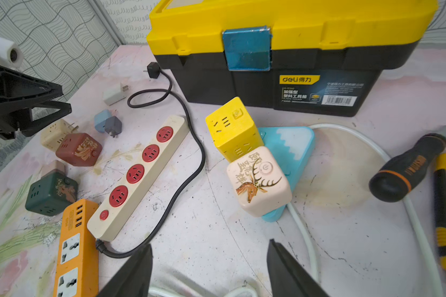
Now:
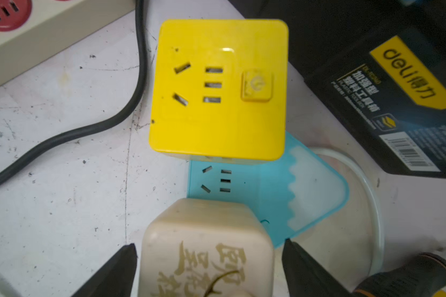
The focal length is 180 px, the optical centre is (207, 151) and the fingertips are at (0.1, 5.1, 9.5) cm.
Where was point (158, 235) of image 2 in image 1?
[230, 166]
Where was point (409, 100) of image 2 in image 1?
[308, 85]
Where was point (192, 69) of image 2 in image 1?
[218, 122]
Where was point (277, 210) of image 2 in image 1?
[285, 157]
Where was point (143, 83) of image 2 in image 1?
[204, 152]
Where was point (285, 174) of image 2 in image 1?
[279, 141]
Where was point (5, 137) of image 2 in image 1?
[158, 204]
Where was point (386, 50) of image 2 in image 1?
[282, 79]
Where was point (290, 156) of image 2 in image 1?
[278, 133]
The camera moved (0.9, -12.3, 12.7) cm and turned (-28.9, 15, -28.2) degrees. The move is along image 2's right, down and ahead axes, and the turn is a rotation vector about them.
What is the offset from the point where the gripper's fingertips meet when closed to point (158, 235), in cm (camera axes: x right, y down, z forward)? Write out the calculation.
Same point in image 1: (230, 166)
Lens distortion: small
With the camera's turn undone = (230, 166) rotated by (28.9, -15, 28.2) degrees = (197, 72)
Parallax in y = 72 - 235 = -163 px
Pixels from centre = 72 - 151 = -79 px
Depth = (focal length × move down - pixels from centre × move ahead) / parallax = (180 × (-12.3) - (-79) × 12.7) / (-163) = (-2214 - (-1003.3)) / (-163) = -1210.7 / (-163) = 7.4 cm
Right of the camera ≈ -2.0 cm
Down from the camera ≈ 3.2 cm
From the fingertips = (right, down, depth) - fingertips = (-2.0, 3.2, 7.4) - (0.1, 5.1, 9.5) = (-2.1, -1.9, -2.1) cm
Between the fingers? no
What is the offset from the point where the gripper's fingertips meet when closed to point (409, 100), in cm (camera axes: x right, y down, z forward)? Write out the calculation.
Same point in image 1: (308, 85)
Lens distortion: small
With the camera's turn undone = (308, 85) rotated by (28.9, -15, 28.2) degrees = (316, 34)
Parallax in x = 316 - 409 = -93 px
Pixels from centre = 316 - 207 = 109 px
Depth = (focal length × move right - pixels from centre × move ahead) / parallax = (180 × 0.9 - 109 × 12.7) / (-93) = (162 - 1384.3) / (-93) = -1222.3 / (-93) = 13.1 cm
Right of the camera ≈ 14.8 cm
Down from the camera ≈ -3.5 cm
From the fingertips = (right, down, depth) - fingertips = (14.8, -3.5, 13.1) - (0.1, 5.1, 9.5) = (14.7, -8.6, 3.6) cm
Between the fingers? no
